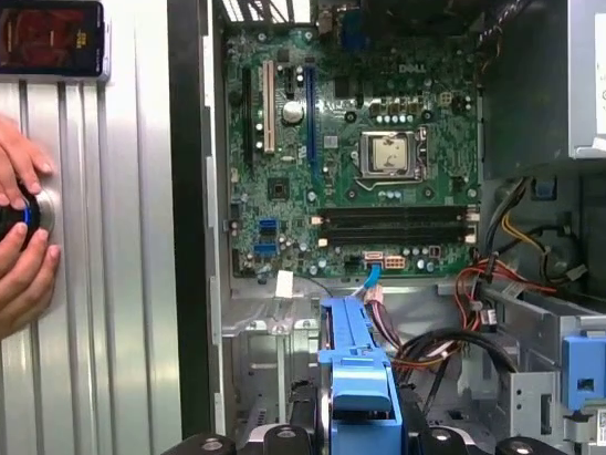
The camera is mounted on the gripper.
Q: Estimate the real-world distance between pixel 469,68 and pixel 438,48.
A: Approx. 1.4 inches.
Q: Estimate the real-world distance between pixel 260,137 and pixel 313,66.
A: Approx. 3.3 inches.
Q: Estimate the real-world distance between pixel 396,210 and pixel 28,384.
A: Approx. 16.3 inches.
